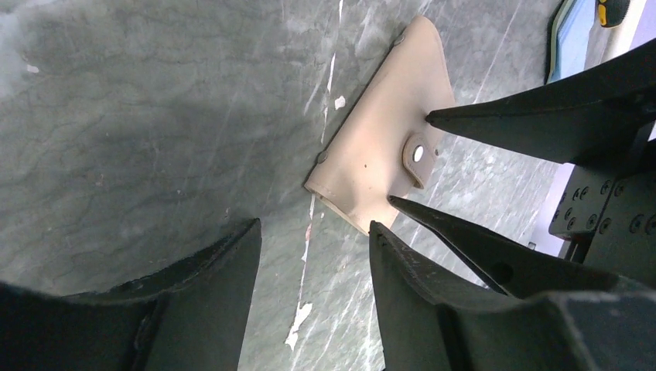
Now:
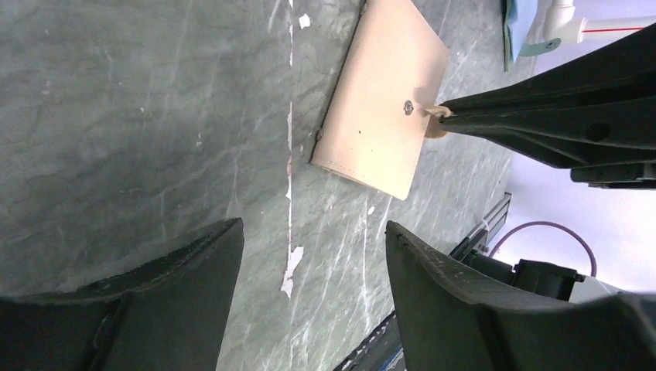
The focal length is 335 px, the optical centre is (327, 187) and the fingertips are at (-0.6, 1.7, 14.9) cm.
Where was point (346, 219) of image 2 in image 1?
[358, 276]
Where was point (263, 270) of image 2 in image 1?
[270, 325]
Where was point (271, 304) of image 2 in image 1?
[274, 355]
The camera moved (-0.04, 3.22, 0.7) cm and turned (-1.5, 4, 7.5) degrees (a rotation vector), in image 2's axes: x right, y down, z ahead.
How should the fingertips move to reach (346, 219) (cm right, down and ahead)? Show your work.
In image 1: (358, 276)
Lens distortion: small
Corrected for the turn = (358, 276) rotated by (1.5, -4, -7.5) degrees = (345, 263)
Parallax in y = 263 - 219 = 44 px
Pixels from centre = 263 - 187 = 76 px
Depth = (focal length * move down - pixels from centre * move ahead) / parallax = (335 * 3.22 - 76 * 0.7) / 44 = (1078.7 - 53.2) / 44 = 1025.5 / 44 = 23.3 cm
Right of the camera = (x - centre x) * depth / focal length = (346 - 327) * 23.3 / 335 = 1.3 cm
Down from the camera = (y - centre y) * depth / focal length = (219 - 187) * 23.3 / 335 = 2.2 cm
From the fingertips = (right, down, depth) - fingertips = (1.3, 2.2, 23.3) - (-0.6, 1.7, 14.9) = (1.9, 0.5, 8.4) cm
If I closed now, would that point be between the fingertips? no
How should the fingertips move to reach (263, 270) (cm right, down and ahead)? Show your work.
In image 1: (270, 325)
Lens distortion: small
Corrected for the turn = (270, 325) rotated by (1.5, -4, -7.5) degrees = (265, 324)
Parallax in y = 324 - 270 = 54 px
Pixels from centre = 324 - 187 = 137 px
Depth = (focal length * move down - pixels from centre * move ahead) / parallax = (335 * 3.22 - 137 * 0.7) / 54 = (1078.7 - 95.9) / 54 = 982.8 / 54 = 18.2 cm
Right of the camera = (x - centre x) * depth / focal length = (263 - 327) * 18.2 / 335 = -3.5 cm
Down from the camera = (y - centre y) * depth / focal length = (270 - 187) * 18.2 / 335 = 4.5 cm
From the fingertips = (right, down, depth) - fingertips = (-3.5, 4.5, 18.2) - (-0.6, 1.7, 14.9) = (-2.9, 2.8, 3.3) cm
If I closed now, would that point be between the fingertips? no
